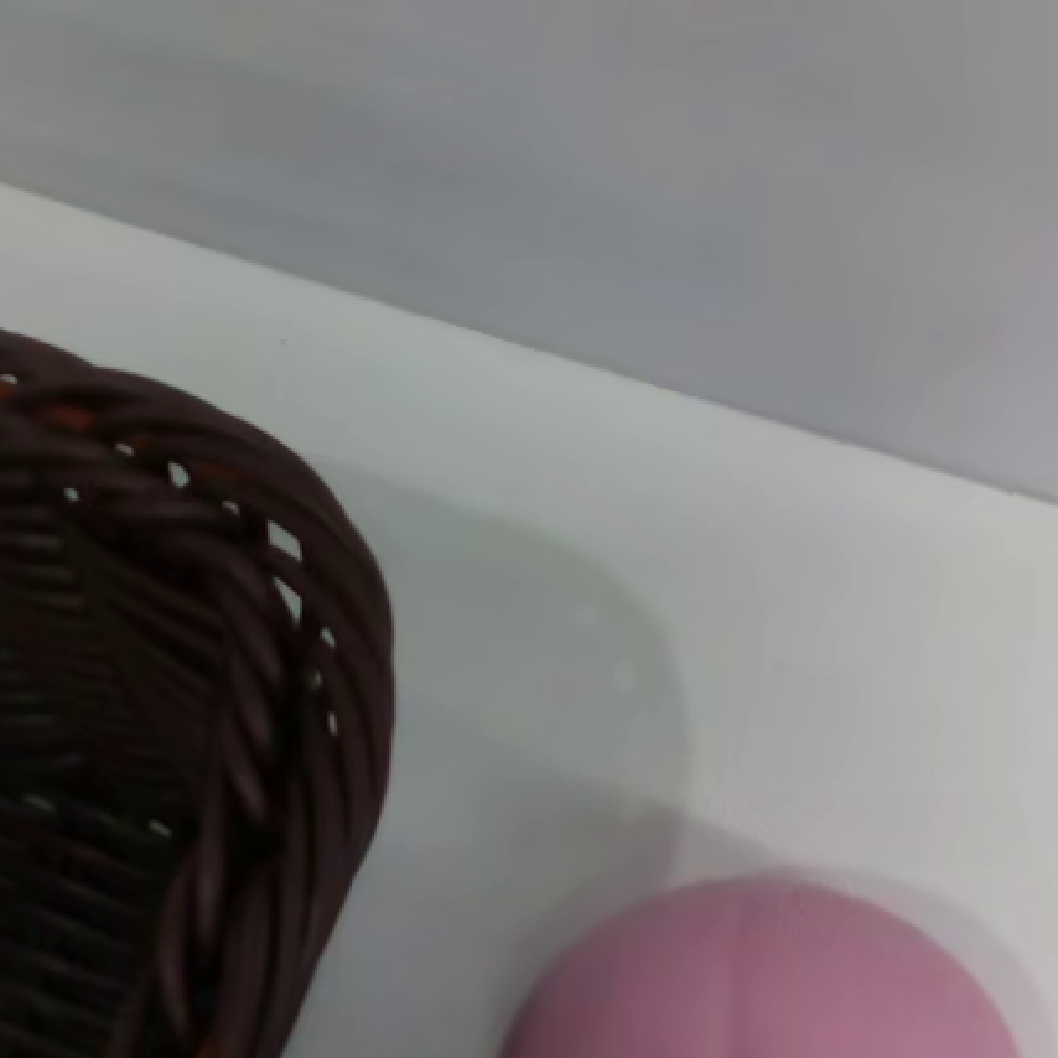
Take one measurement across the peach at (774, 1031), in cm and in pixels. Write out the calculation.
True size ≈ 7.1 cm
Opposite edges: (511, 1031), (1012, 1031)
Size in pixels = 1012 − 511 = 501 px
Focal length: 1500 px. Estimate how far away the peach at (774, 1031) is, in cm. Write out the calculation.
Depth = focal length × true size ÷ size in pixels = 1500 × 7.1 ÷ 501 = 21.3 cm
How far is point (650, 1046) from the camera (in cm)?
21.6
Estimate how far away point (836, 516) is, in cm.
26.0
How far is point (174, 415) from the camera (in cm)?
17.1
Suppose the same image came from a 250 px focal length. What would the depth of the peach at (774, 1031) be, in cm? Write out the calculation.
Depth = focal length × true size ÷ size in pixels = 250 × 7.1 ÷ 501 = 3.5 cm
